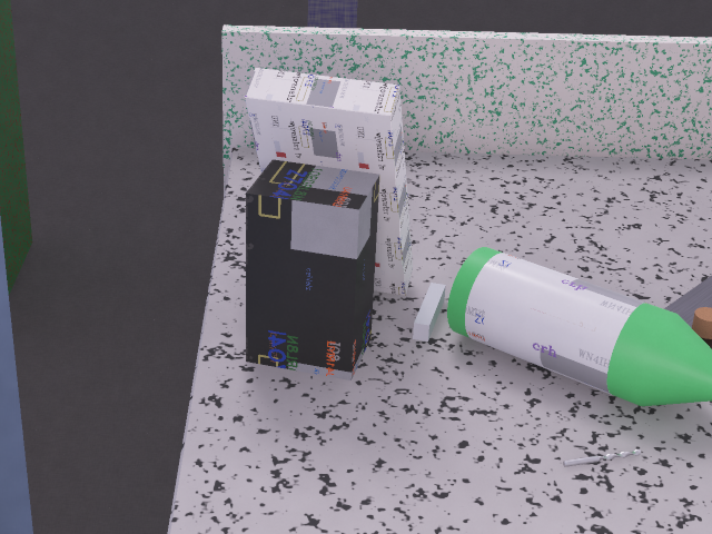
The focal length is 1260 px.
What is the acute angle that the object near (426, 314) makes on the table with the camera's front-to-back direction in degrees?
13
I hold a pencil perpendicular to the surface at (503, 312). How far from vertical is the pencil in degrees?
69
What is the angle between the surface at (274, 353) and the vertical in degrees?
0
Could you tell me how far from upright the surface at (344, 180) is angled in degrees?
90
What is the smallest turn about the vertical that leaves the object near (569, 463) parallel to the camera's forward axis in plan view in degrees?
72
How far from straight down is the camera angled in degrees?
62
